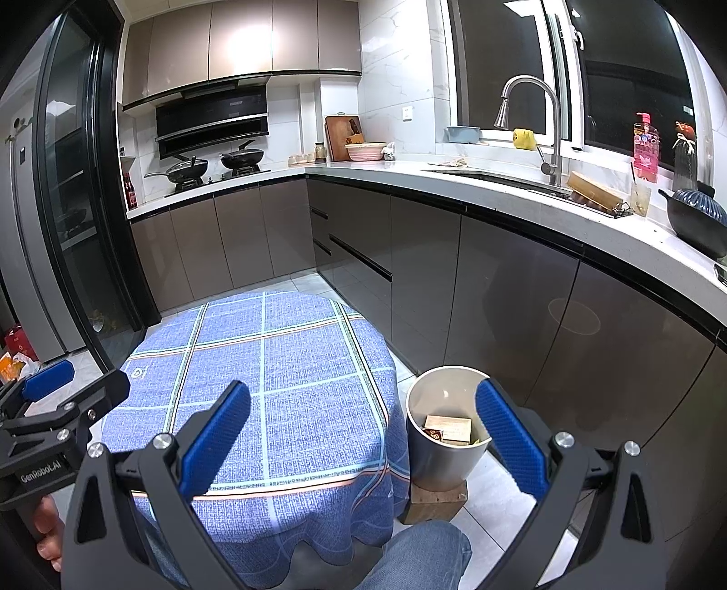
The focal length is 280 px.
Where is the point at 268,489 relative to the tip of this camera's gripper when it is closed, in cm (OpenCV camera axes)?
(-11.3, 17.3, 11.9)

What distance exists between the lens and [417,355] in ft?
3.496

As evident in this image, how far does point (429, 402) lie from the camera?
57.4 cm

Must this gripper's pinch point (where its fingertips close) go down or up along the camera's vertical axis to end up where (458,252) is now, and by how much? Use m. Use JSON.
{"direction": "up", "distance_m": 0.168}

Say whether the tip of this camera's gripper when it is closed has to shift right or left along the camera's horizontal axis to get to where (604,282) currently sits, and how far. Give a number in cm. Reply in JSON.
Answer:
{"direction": "right", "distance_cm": 41.3}

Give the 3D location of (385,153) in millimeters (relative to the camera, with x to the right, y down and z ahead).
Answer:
(104, -968, 1647)

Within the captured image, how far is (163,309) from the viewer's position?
1.596 meters

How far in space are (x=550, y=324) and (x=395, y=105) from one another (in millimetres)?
1657

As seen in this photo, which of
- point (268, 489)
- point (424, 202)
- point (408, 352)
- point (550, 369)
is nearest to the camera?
point (268, 489)

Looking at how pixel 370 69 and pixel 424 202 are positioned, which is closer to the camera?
pixel 424 202

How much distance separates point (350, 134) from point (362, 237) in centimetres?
115.2

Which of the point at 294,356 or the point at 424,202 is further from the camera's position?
the point at 424,202

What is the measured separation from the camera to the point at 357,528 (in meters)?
0.369

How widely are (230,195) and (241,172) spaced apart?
0.324 meters

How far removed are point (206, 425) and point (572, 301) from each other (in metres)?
0.575

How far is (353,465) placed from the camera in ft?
0.928

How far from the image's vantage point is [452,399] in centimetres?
57.6

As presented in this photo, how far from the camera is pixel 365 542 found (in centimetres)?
41.3

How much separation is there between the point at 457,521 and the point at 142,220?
2153 millimetres

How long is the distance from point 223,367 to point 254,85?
2149 mm

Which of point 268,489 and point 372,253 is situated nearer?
point 268,489

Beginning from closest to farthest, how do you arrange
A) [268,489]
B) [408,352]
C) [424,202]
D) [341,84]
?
[268,489] < [424,202] < [408,352] < [341,84]

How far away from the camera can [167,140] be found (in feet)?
4.619

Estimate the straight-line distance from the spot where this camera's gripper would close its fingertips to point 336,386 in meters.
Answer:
0.279

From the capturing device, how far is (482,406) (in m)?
0.103

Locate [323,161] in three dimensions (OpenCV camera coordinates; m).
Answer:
(-0.342, -1.050, 1.895)

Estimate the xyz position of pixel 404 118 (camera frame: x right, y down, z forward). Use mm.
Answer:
(217, -1137, 1466)
